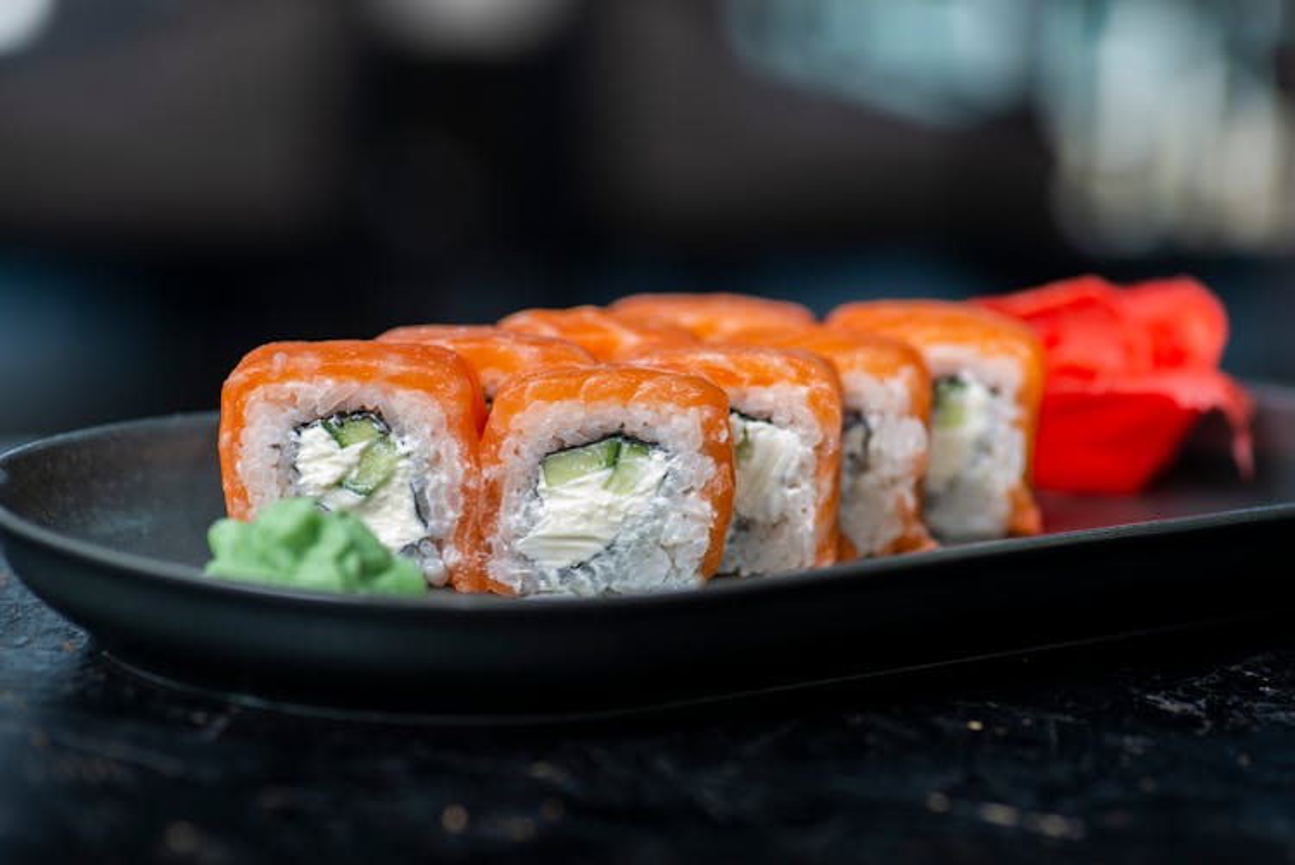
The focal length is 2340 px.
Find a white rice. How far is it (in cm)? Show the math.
Location: (404, 429)
Opposite edges: (247, 408), (460, 492)
Apparent size = sqrt((460 - 247)^2 + (492 - 408)^2) = 229 px
True size: about 3.9 cm
Distance = focal length * true size / apparent size = 2340 * 3.9 / 229 = 39.9 cm
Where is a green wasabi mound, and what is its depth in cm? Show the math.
Location: (308, 551)
Opposite edges: (208, 536), (422, 575)
Apparent size = sqrt((422 - 208)^2 + (575 - 536)^2) = 218 px
True size: about 3.3 cm
Distance = focal length * true size / apparent size = 2340 * 3.3 / 218 = 35.4 cm
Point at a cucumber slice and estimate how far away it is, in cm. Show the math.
Location: (579, 461)
Opposite edges: (544, 473), (619, 448)
Apparent size = sqrt((619 - 544)^2 + (473 - 448)^2) = 79 px
True size: about 1.3 cm
Distance = focal length * true size / apparent size = 2340 * 1.3 / 79 = 38.5 cm
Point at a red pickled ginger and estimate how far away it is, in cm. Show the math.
Location: (1124, 377)
Opposite edges: (1021, 290), (1249, 473)
Apparent size = sqrt((1249 - 1021)^2 + (473 - 290)^2) = 292 px
True size: about 6.5 cm
Distance = focal length * true size / apparent size = 2340 * 6.5 / 292 = 52.1 cm
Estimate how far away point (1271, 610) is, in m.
0.403
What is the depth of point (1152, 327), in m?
0.537
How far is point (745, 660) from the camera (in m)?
0.349
